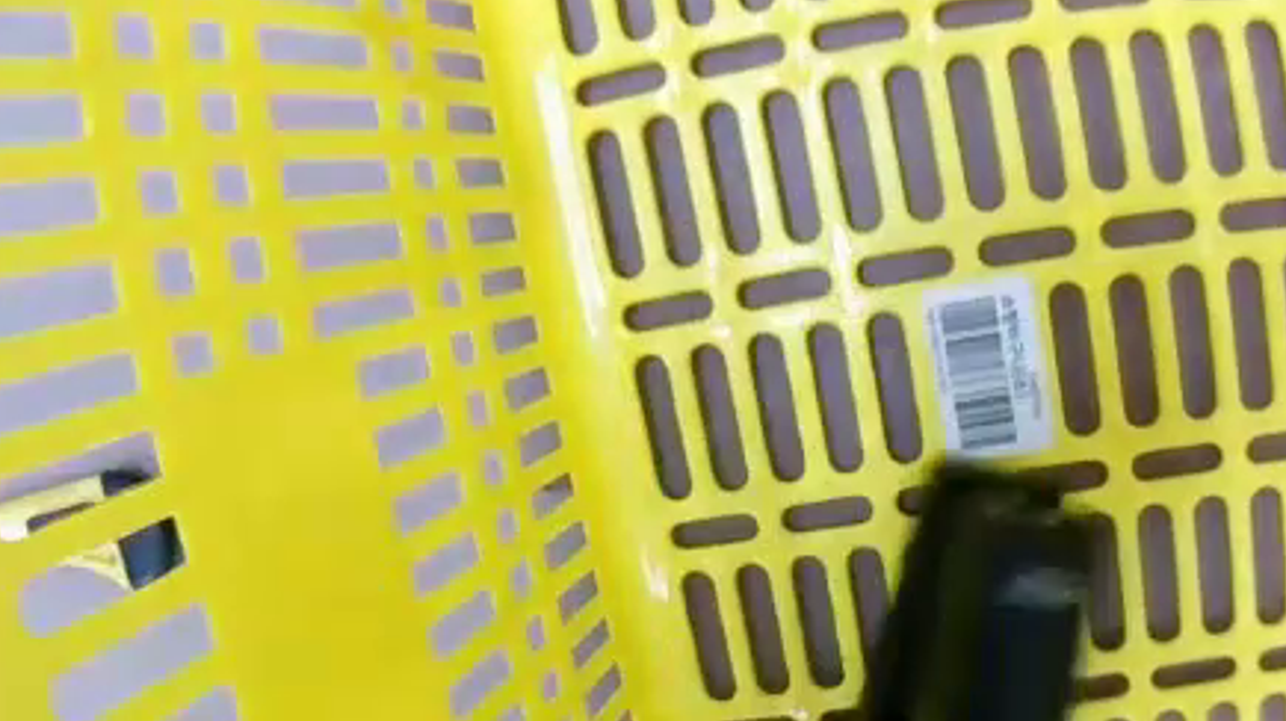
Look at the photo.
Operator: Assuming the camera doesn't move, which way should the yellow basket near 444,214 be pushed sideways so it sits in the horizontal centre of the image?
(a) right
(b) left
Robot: a
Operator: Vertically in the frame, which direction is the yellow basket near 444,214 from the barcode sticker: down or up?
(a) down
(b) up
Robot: b
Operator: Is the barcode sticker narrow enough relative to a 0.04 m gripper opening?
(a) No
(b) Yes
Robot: b
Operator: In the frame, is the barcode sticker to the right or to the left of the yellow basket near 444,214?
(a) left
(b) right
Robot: b
